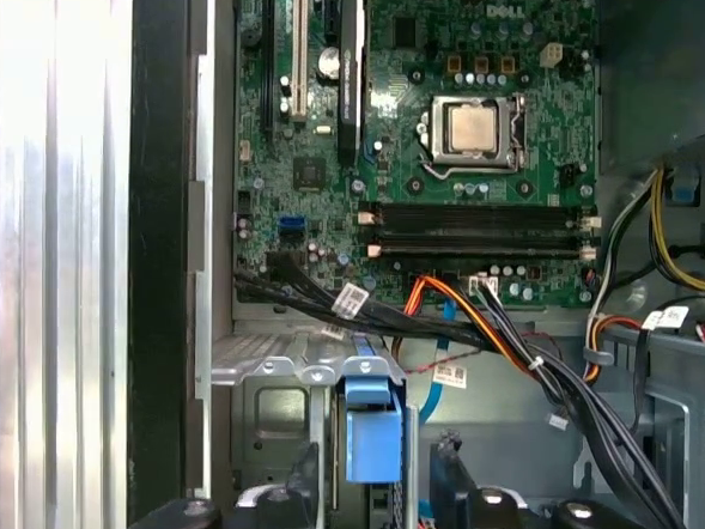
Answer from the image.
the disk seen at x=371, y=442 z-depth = 17.7 cm
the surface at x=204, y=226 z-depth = 16.5 cm
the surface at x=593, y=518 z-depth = 10.4 cm
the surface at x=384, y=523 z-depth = 18.3 cm
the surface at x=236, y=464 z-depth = 32.2 cm
